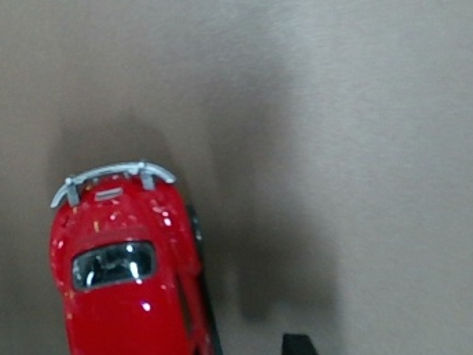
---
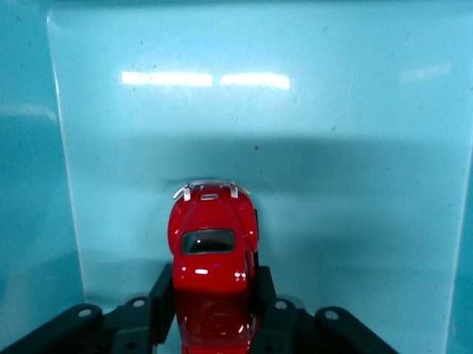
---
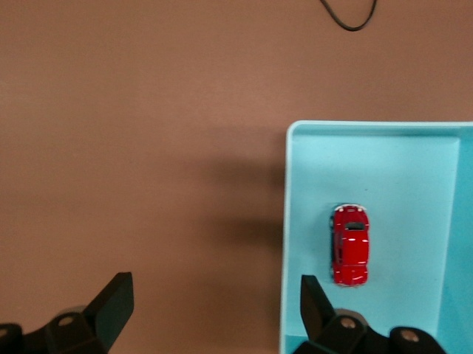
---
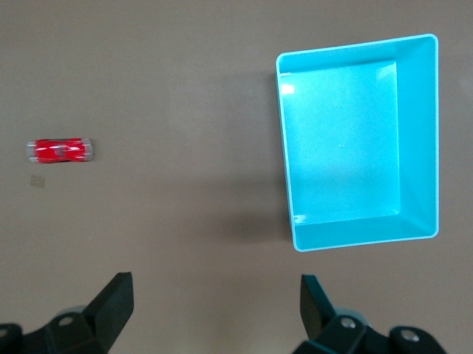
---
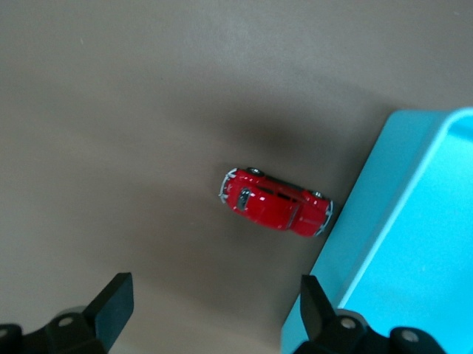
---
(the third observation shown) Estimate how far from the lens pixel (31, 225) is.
17 inches
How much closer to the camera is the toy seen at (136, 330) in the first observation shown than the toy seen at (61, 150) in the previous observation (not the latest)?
15 inches
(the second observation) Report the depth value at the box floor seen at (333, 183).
6 inches
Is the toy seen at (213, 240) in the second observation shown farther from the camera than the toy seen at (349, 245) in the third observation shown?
no
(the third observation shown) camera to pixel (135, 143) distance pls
16 inches
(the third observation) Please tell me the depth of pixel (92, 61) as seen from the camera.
15 inches
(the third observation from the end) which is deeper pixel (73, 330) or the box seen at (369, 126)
the box seen at (369, 126)
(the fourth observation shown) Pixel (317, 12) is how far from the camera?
20 inches
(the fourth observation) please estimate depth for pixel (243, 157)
22 inches
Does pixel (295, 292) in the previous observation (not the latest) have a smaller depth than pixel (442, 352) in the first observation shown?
no
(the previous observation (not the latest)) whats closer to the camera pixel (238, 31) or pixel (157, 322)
pixel (238, 31)
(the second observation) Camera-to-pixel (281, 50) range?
6 inches
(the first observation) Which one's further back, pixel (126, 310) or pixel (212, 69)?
pixel (212, 69)
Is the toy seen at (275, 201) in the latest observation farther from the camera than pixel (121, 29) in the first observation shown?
yes
